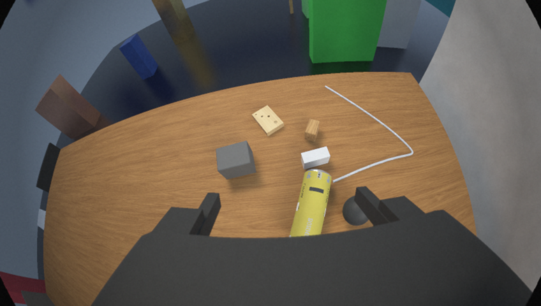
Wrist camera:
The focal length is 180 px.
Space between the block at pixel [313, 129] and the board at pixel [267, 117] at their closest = 2.2 inches
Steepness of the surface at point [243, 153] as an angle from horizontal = 0°
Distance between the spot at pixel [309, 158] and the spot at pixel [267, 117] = 5.9 inches
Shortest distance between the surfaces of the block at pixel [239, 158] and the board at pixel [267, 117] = 2.0 inches
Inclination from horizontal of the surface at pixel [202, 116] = 0°
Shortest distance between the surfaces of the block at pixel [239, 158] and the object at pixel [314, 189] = 4.0 inches
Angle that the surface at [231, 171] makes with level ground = 89°
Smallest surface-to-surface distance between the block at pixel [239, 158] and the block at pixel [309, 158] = 3.9 inches
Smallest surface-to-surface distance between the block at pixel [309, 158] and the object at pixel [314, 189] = 0.6 inches
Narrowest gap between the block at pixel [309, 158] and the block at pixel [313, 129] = 1.3 inches
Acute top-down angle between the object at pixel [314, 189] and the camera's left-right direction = 74°
